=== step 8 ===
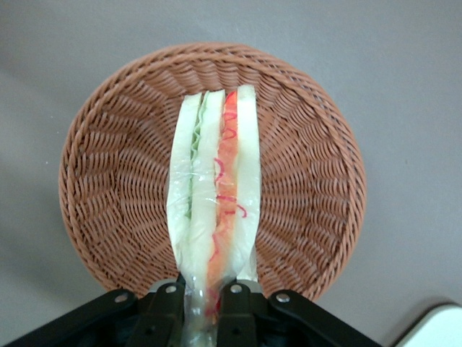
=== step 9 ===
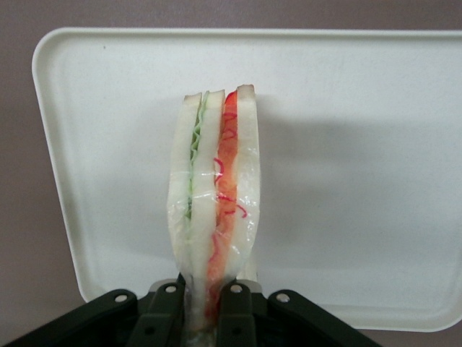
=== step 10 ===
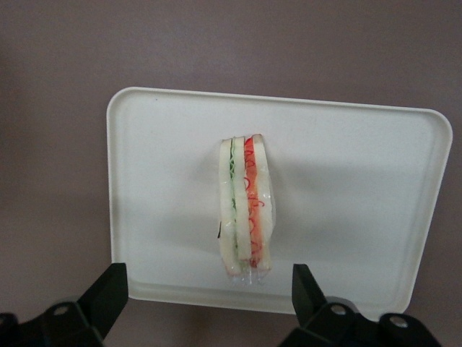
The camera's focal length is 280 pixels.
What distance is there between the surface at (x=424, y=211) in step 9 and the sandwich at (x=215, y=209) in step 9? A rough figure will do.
21 centimetres
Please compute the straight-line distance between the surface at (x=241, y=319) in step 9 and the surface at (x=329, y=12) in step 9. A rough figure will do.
20 centimetres
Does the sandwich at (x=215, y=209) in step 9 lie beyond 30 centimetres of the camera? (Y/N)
N
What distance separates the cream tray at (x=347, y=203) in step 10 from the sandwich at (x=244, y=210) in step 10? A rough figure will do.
15 centimetres
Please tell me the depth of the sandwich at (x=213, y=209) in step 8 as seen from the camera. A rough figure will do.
14 centimetres
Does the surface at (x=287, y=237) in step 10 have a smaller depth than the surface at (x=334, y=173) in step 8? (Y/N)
N
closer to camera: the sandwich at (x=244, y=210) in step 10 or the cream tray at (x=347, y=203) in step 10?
the sandwich
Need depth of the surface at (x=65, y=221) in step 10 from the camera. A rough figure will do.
36 centimetres
